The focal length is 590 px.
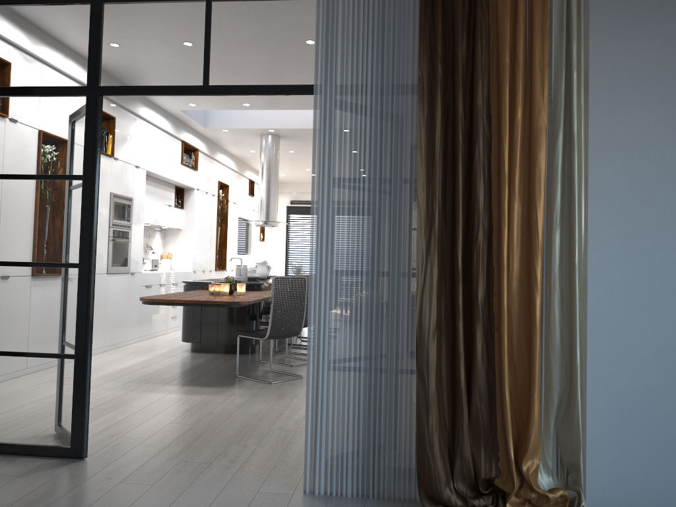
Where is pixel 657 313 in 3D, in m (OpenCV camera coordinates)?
(1.55, 0.37, 2.83)

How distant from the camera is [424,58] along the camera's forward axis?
2.86 meters

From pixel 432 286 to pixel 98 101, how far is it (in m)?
2.20

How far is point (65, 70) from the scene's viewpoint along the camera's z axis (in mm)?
3455

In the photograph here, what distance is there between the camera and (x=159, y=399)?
189 inches

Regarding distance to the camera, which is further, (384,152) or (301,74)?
(301,74)

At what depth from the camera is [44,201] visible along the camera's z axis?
343 centimetres

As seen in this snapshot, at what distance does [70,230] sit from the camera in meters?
3.41

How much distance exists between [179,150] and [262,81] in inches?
254

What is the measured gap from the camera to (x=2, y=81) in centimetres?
349

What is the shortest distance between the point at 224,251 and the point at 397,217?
30.9 ft

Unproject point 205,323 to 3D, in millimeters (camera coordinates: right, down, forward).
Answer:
(-1616, 1045, 7143)

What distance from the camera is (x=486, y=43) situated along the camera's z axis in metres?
2.90

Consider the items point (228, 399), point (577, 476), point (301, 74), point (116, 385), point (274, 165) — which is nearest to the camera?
point (577, 476)

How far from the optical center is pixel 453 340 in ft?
9.11

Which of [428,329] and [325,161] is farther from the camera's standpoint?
[325,161]

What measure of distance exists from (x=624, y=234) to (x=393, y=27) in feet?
5.09

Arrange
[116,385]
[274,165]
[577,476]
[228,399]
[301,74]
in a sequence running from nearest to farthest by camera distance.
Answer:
[577,476]
[301,74]
[228,399]
[116,385]
[274,165]

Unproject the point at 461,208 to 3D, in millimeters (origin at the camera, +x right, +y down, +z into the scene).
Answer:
(591, -143, 2794)

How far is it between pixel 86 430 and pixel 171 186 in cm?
673

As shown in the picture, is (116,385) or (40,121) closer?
(40,121)

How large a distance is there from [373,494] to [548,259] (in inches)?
56.4

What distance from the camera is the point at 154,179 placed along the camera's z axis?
29.5 ft
